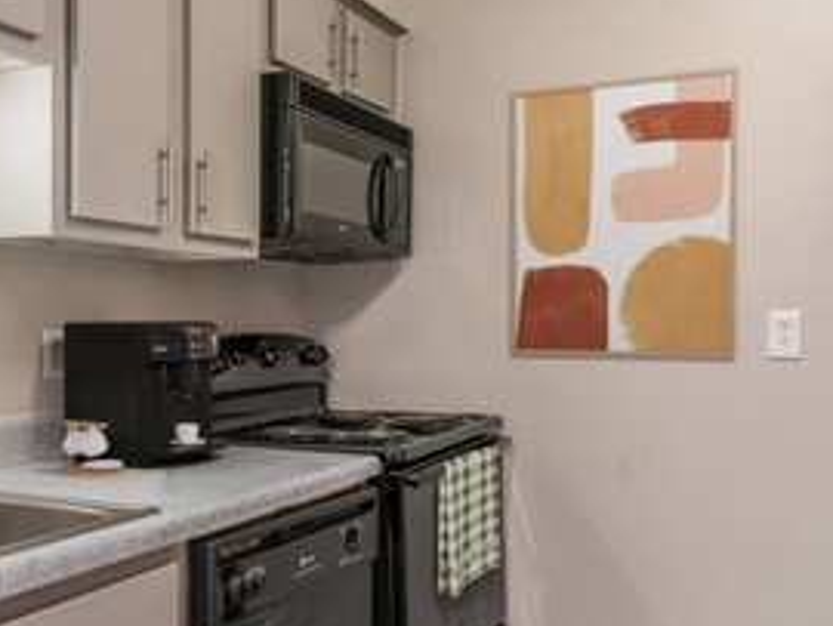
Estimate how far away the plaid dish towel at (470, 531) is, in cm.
247.1
